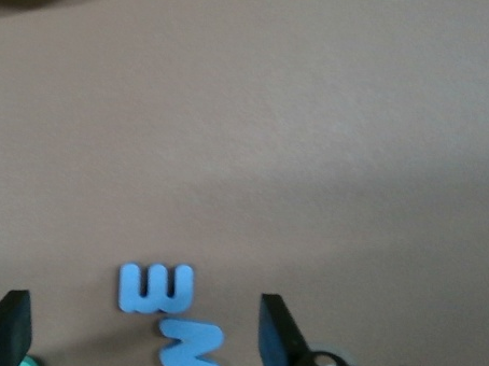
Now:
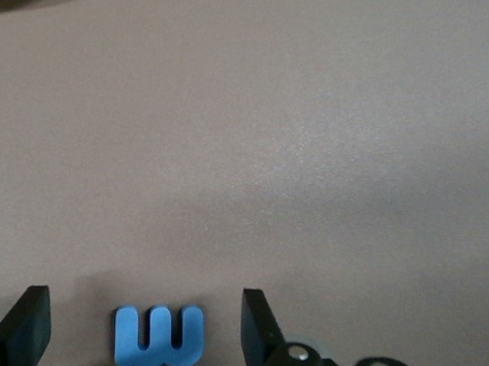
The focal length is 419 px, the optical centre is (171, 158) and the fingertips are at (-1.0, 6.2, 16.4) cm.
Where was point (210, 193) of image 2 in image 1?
[202, 172]
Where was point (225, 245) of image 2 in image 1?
[215, 216]
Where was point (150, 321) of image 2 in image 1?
[148, 275]
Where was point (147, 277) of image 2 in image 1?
[147, 240]
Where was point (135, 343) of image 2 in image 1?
[136, 292]
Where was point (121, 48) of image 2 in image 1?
[130, 46]
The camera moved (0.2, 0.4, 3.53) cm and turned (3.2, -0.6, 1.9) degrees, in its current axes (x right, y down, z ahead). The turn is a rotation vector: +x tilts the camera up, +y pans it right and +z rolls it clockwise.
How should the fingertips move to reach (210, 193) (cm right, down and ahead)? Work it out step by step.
In image 1: (202, 172)
Lens distortion: small
With the camera's turn undone = (202, 172) rotated by (-3.2, 0.6, -1.9) degrees = (207, 194)
Shift in x = 207 - 210 = -3 px, too small to triangulate
Depth: about 19.3 cm
Right of the camera = (x - centre x) * depth / focal length = (210 - 171) * 19.3 / 419 = 1.8 cm
Down from the camera = (y - centre y) * depth / focal length = (193 - 158) * 19.3 / 419 = 1.6 cm
Offset = (right, down, depth) - fingertips = (1.8, 1.6, 19.3) - (-1.0, 6.2, 16.4) = (2.8, -4.6, 2.9) cm
Between the fingers? no
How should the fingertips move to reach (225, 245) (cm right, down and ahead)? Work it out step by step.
In image 1: (215, 216)
Lens distortion: small
With the camera's turn undone = (215, 216) rotated by (-3.2, 0.6, -1.9) degrees = (222, 239)
Shift in y = 239 - 245 = -6 px, too small to triangulate
Depth: about 18.9 cm
Right of the camera = (x - centre x) * depth / focal length = (225 - 171) * 18.9 / 419 = 2.4 cm
Down from the camera = (y - centre y) * depth / focal length = (245 - 158) * 18.9 / 419 = 3.9 cm
Offset = (right, down, depth) - fingertips = (2.4, 3.9, 18.9) - (-1.0, 6.2, 16.4) = (3.4, -2.3, 2.5) cm
Between the fingers? no
